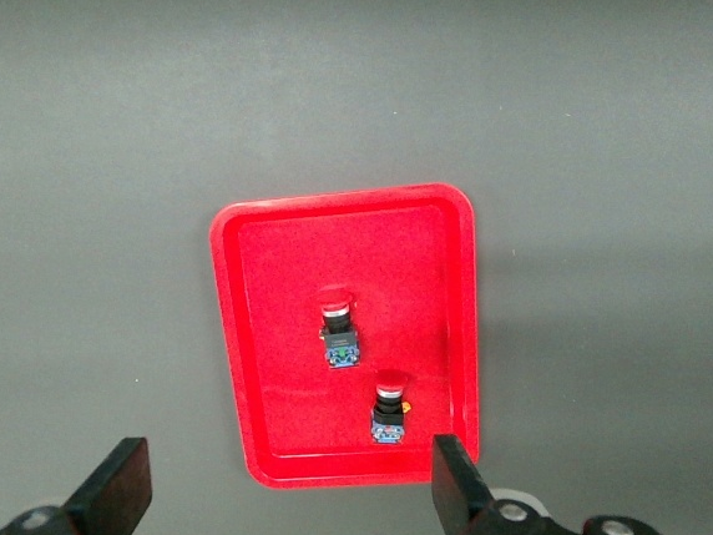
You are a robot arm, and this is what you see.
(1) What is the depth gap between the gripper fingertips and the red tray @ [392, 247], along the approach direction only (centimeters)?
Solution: Estimated 35.6cm.
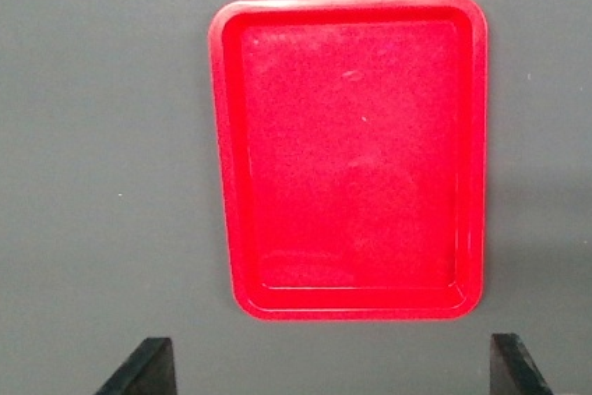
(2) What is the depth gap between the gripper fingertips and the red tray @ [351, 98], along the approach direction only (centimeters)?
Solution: Estimated 39.8cm.
